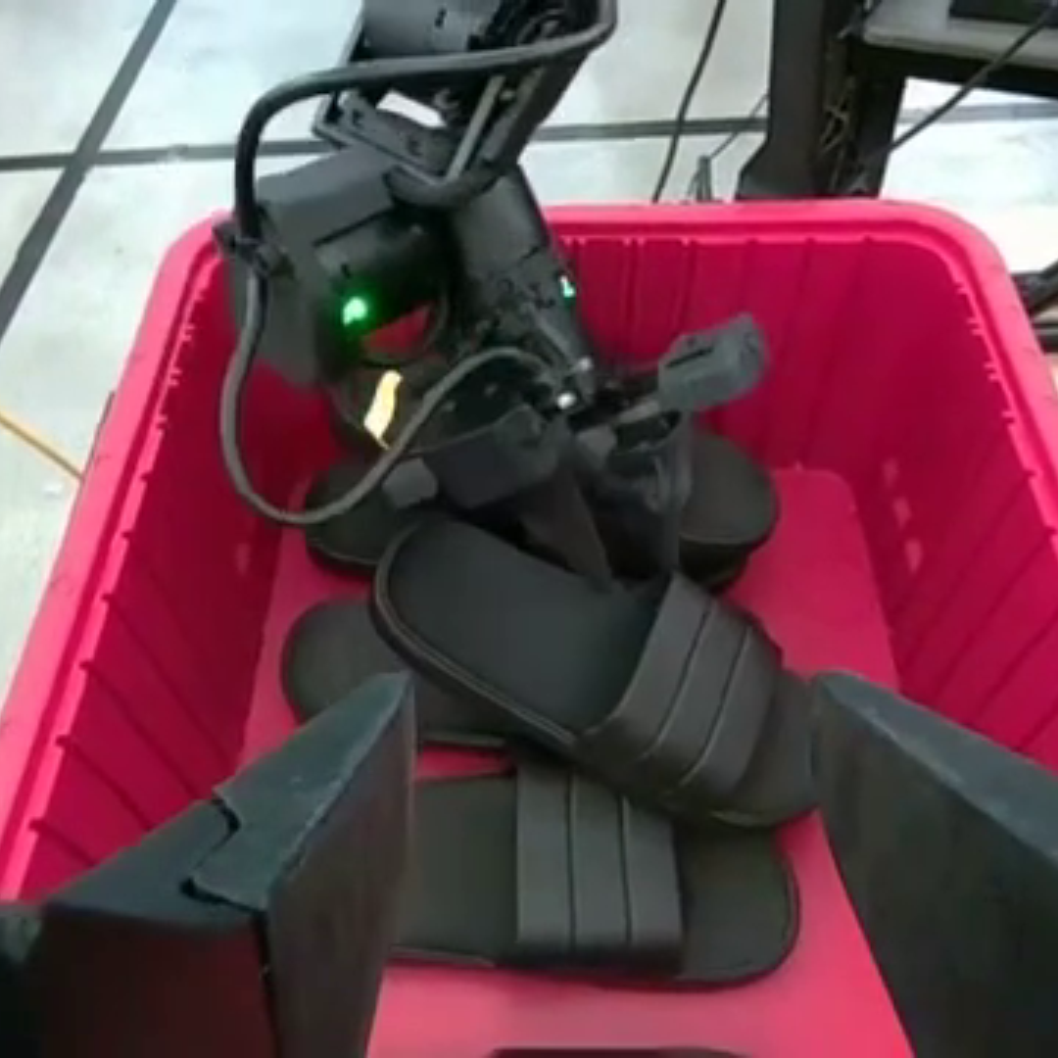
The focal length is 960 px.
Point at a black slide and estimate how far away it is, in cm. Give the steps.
Position in the image: (571, 886)
Opposite edges: (592, 977), (612, 796)
Size in pixels = sqrt((612 - 592)**2 + (977 - 796)**2) = 182 px
Actual size ~ 8.3 cm
Distance from the camera = focal length * actual size / size in pixels = 960 * 8.3 / 182 = 43.8 cm
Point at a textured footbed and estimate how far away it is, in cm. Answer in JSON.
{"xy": [736, 877], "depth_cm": 47.4}
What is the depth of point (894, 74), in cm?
92.7
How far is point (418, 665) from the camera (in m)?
0.459
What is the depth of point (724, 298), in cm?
54.8
